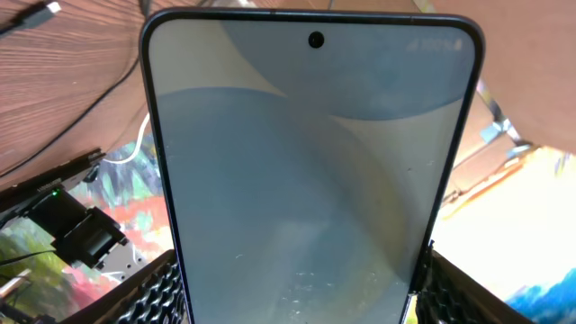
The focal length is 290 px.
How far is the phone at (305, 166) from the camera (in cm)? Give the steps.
Physical size ≈ 7.5 cm
Opposite edges: (159, 166), (451, 166)
Size in the image = 451 - 159 = 292 px
Distance from the camera = focal length * physical size / size in the image = 290 * 7.5 / 292 = 7.4 cm
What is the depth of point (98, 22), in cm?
28.1
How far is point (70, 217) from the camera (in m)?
0.464
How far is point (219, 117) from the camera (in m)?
0.070
